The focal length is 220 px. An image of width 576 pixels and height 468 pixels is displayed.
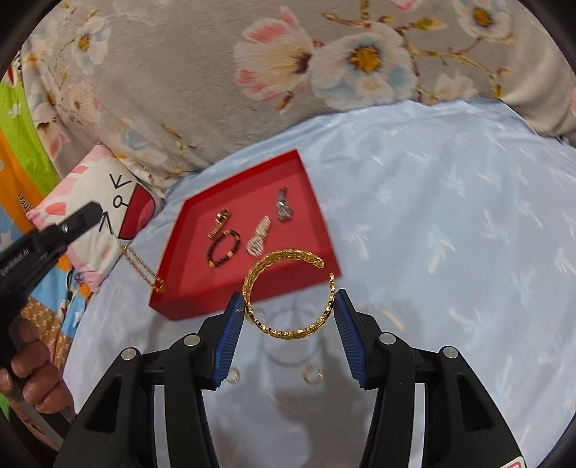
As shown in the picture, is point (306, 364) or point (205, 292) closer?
point (306, 364)

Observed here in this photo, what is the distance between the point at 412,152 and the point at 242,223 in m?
0.303

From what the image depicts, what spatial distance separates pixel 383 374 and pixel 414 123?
1.371 ft

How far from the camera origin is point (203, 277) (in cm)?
30.9

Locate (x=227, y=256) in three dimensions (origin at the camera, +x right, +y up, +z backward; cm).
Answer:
(-8.9, -2.0, -31.2)

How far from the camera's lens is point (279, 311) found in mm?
230

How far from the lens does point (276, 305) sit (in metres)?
0.236

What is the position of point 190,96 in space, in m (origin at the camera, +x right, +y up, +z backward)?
(-0.223, 0.326, -0.386)

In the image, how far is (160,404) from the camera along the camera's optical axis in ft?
0.610

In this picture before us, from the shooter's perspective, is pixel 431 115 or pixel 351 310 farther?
pixel 431 115

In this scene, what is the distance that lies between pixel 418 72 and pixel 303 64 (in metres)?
0.239

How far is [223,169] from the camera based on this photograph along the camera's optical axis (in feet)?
1.665

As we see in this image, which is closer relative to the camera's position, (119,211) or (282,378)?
(282,378)

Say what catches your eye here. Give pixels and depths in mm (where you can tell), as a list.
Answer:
- open gold chain-link bangle (288, 293)
- thin gold chain (143, 264)
- shallow red cardboard tray (187, 302): 236 mm

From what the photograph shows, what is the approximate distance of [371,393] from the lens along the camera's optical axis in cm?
14.2

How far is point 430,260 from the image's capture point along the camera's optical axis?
0.196m

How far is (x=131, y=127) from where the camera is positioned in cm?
42.8

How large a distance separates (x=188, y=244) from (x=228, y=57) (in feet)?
1.233
